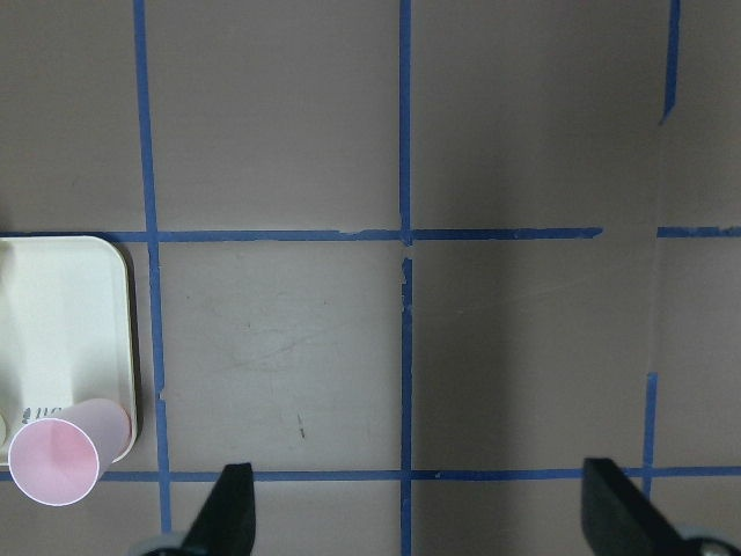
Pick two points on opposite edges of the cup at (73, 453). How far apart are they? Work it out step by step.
True size ≈ 7.1 cm
Edges: (56, 413), (89, 491)
Size in the image = sqrt((89 - 56)^2 + (491 - 413)^2) = 85 px
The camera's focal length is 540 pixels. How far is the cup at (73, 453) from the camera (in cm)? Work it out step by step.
Depth = focal length * true size / size in the image = 540 * 7.1 / 85 = 45.1 cm
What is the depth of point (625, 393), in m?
0.53
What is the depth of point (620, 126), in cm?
49.7
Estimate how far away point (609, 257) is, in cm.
51.2
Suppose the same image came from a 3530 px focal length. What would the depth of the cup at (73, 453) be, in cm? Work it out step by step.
Depth = focal length * true size / size in the image = 3530 * 7.1 / 85 = 294.9 cm
